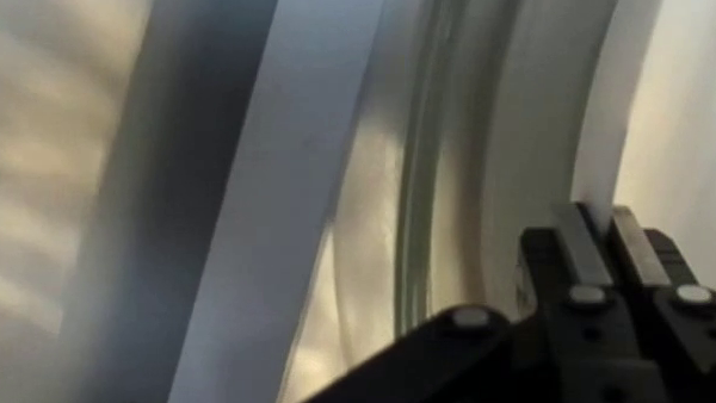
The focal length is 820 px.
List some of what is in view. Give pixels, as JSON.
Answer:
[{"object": "glass turntable", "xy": [443, 87]}]

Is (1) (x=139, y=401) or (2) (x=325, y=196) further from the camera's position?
(1) (x=139, y=401)

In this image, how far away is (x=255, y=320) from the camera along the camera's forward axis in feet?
0.540

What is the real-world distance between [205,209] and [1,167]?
1.92 inches

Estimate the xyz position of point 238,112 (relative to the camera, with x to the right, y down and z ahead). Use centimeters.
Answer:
(-2.6, -2.0, 18.5)

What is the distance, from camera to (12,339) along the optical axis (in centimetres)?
15.7

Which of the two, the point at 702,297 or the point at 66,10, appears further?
the point at 66,10

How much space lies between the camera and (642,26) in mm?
167

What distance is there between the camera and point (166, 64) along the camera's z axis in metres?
0.167

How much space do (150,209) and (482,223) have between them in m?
0.074

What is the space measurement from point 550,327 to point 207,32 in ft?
0.321

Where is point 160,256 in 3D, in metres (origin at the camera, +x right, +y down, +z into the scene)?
(-0.041, 0.012, 0.179)

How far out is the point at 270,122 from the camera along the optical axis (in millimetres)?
166

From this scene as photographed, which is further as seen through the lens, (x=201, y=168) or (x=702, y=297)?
(x=201, y=168)

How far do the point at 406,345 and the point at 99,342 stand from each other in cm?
8.2

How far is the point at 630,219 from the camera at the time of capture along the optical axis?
159 millimetres

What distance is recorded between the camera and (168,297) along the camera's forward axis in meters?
0.185

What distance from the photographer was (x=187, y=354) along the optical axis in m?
0.173
